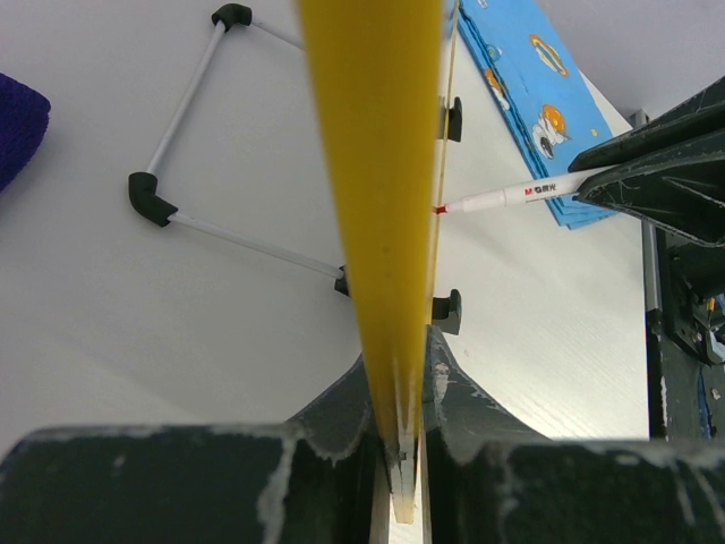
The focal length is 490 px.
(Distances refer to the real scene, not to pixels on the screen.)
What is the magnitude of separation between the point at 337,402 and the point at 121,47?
0.237m

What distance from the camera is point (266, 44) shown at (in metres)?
0.305

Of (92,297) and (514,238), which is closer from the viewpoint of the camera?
(92,297)

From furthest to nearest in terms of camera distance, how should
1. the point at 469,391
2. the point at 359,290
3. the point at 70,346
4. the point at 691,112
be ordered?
the point at 691,112 > the point at 70,346 > the point at 469,391 > the point at 359,290

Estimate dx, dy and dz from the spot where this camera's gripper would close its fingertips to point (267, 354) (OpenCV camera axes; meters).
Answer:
(-0.055, 0.018, 0.075)

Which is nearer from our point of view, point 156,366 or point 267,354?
point 156,366

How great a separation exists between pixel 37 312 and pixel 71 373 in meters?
0.025

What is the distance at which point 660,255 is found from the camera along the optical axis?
48.3 cm

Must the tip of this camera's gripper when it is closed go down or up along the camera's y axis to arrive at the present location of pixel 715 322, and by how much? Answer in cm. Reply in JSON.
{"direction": "down", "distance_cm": 3.7}

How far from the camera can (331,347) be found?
24.2 centimetres

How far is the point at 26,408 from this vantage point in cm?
17.2

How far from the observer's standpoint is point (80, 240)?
0.203 meters

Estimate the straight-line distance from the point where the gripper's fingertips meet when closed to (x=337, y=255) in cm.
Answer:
12.5

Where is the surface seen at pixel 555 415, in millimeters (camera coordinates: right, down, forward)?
(127, 94, 308)

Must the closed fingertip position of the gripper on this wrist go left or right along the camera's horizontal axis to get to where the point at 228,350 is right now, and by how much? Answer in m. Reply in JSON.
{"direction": "left", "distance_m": 0.070}

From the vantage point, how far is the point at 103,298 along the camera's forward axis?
19.8 centimetres

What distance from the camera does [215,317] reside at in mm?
218

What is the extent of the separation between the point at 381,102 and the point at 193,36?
0.905 feet

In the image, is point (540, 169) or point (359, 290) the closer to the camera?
point (359, 290)

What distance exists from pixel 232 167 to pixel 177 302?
80mm

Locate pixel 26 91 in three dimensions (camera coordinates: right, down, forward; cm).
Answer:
(-12.8, -6.9, 19.9)

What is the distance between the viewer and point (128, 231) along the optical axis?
21.4 centimetres

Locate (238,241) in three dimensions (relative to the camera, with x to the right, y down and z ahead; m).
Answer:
(-0.058, -0.014, 0.239)

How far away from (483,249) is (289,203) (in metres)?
0.145

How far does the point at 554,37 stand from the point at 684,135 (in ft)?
1.329

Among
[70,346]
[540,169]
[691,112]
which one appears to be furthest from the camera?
[540,169]

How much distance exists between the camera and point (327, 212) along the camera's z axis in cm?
27.7
